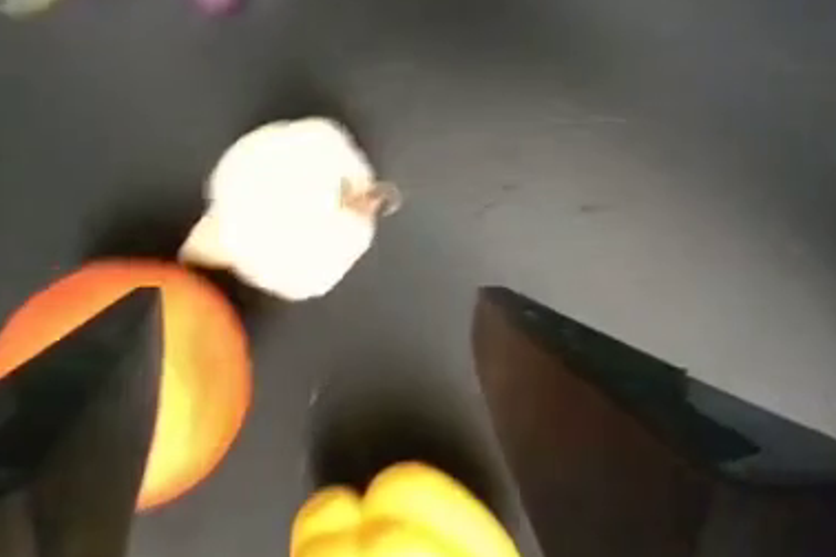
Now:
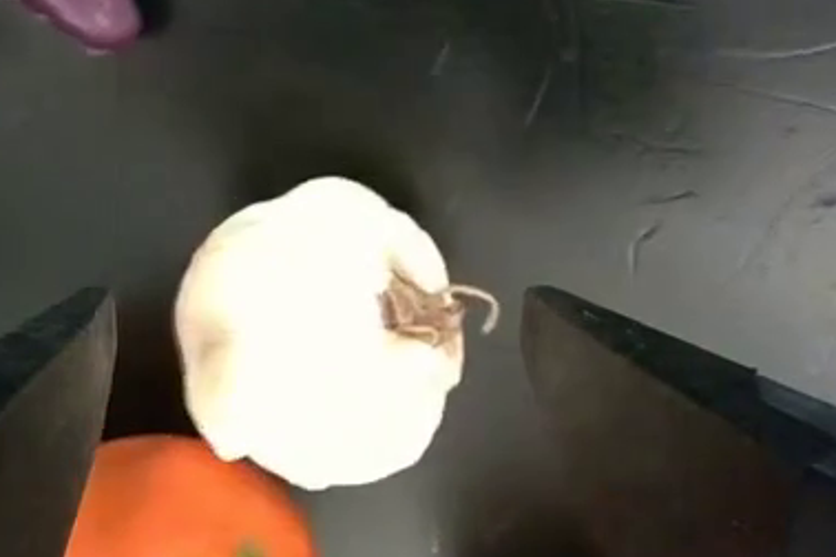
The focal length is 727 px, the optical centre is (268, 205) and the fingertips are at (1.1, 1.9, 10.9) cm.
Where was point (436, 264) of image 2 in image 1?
[368, 173]
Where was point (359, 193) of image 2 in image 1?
[337, 129]
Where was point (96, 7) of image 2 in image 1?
out of view
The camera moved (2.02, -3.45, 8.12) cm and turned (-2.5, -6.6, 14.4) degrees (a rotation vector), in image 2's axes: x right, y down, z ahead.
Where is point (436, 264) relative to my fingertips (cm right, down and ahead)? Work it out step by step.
Same point in image 1: (368, 173)
Lens distortion: small
Corrected for the turn = (368, 173) rotated by (2.5, 6.6, -14.4) degrees = (439, 105)
Shift in y = 105 − 264 = -159 px
Pixels from centre = 105 − 205 = -100 px
Depth = (focal length × move down − pixels from centre × move ahead) / shift = (727 × (-3.45) − (-100) × 8.12) / (-159) = (-2508.15 − (-812)) / (-159) = -1696.15 / (-159) = 10.7 cm
Right of the camera = (x − centre x) × depth / focal length = (436 − 268) × 10.7 / 727 = 2.5 cm
Down from the camera = (y − centre y) × depth / focal length = (264 − 205) × 10.7 / 727 = 0.9 cm
From the fingertips = (right, down, depth) − fingertips = (2.5, 0.9, 10.7) − (1.1, 1.9, 10.9) = (1.4, -1.0, -0.2) cm
Would closing now pinch that exact spot? maybe
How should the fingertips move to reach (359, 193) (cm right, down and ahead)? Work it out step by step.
Same point in image 1: (337, 129)
Lens distortion: small
Corrected for the turn = (337, 129) rotated by (2.5, 6.6, -14.4) degrees = (397, 70)
Shift in y = 70 − 193 = -123 px
Pixels from centre = 70 − 205 = -135 px
Depth = (focal length × move down − pixels from centre × move ahead) / shift = (727 × (-3.45) − (-135) × 8.12) / (-123) = (-2508.15 − (-1096.2)) / (-123) = -1411.95 / (-123) = 11.5 cm
Right of the camera = (x − centre x) × depth / focal length = (359 − 268) × 11.5 / 727 = 1.4 cm
Down from the camera = (y − centre y) × depth / focal length = (193 − 205) × 11.5 / 727 = -0.2 cm
From the fingertips = (right, down, depth) − fingertips = (1.4, -0.2, 11.5) − (1.1, 1.9, 10.9) = (0.3, -2.1, 0.6) cm
Would closing now pinch that exact spot? maybe
